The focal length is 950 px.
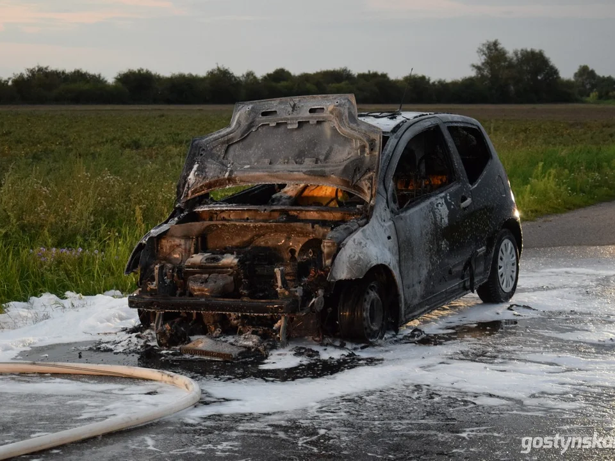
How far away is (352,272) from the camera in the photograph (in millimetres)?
6815

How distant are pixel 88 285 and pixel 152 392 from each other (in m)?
4.07

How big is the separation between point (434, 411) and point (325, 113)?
310cm

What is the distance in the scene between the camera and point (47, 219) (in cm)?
1189

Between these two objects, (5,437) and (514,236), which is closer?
(5,437)

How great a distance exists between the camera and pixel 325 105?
308 inches

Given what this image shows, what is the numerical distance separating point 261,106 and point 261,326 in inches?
79.6

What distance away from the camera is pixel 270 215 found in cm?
762

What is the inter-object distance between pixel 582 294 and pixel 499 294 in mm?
1035

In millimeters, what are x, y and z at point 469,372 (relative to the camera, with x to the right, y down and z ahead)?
(1103, 964, 6459)

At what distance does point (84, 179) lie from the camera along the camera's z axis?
1366 centimetres

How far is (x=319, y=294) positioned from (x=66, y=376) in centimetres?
185

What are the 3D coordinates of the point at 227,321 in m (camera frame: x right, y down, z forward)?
(-0.62, 0.71, 7.35)

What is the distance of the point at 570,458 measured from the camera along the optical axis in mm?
4675

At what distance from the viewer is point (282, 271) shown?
22.9ft

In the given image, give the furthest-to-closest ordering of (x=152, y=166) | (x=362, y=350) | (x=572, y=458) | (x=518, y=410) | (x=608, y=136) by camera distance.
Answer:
(x=608, y=136) → (x=152, y=166) → (x=362, y=350) → (x=518, y=410) → (x=572, y=458)

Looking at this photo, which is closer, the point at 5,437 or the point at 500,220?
the point at 5,437

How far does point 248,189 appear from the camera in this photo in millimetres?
8715

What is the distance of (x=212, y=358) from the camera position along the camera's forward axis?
6862 mm

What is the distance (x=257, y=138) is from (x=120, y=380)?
2.63m

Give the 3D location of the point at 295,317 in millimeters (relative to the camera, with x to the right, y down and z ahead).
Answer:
(-88, 642, 7027)

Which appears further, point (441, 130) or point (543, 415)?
point (441, 130)

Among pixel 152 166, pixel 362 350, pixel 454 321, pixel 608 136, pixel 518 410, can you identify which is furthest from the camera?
pixel 608 136
